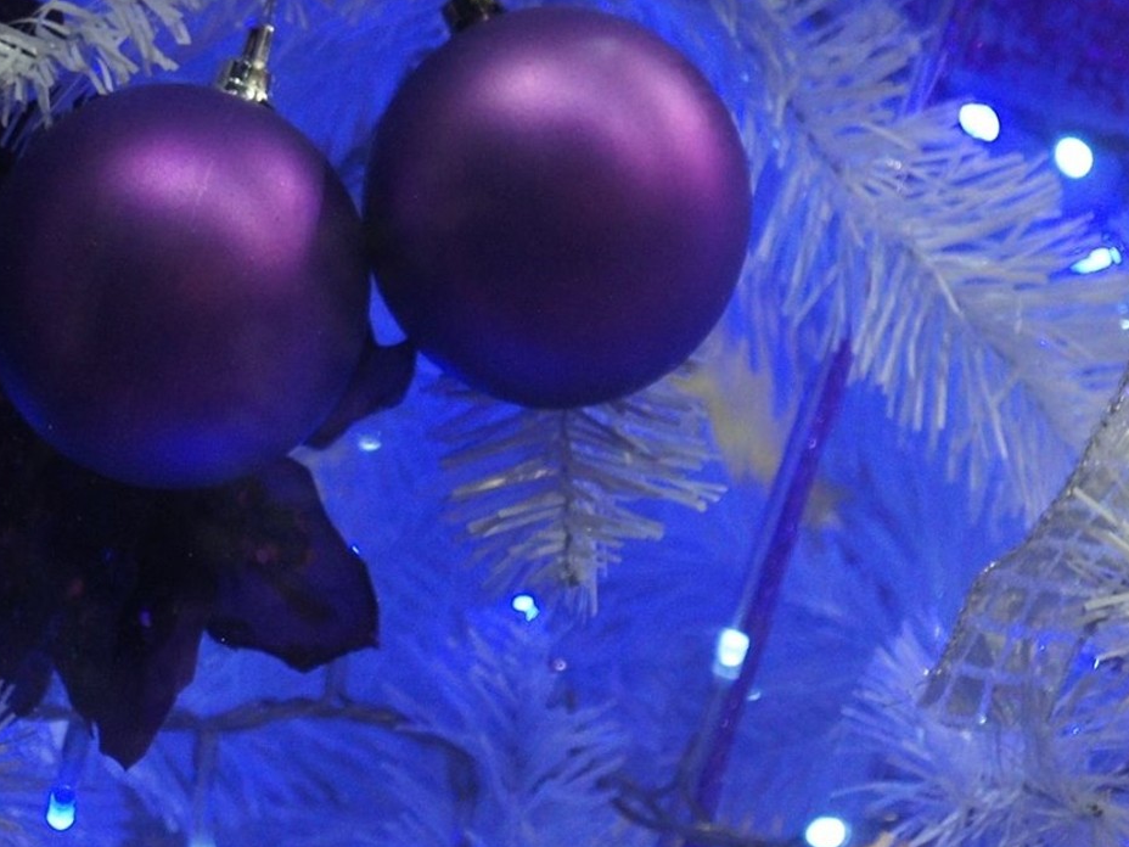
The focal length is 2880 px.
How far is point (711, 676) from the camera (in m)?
0.734
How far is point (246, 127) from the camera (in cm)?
55.4
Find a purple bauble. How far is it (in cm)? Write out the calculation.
Position in the image: (556, 206)
Opposite edges: (540, 6), (576, 404)
Size in the image = sqrt((576 - 540)^2 + (404 - 6)^2) = 400 px
Real size: about 7.8 cm
Depth = focal length * real size / size in the image = 2880 * 7.8 / 400 = 56.2 cm
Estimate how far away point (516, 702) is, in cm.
69.1
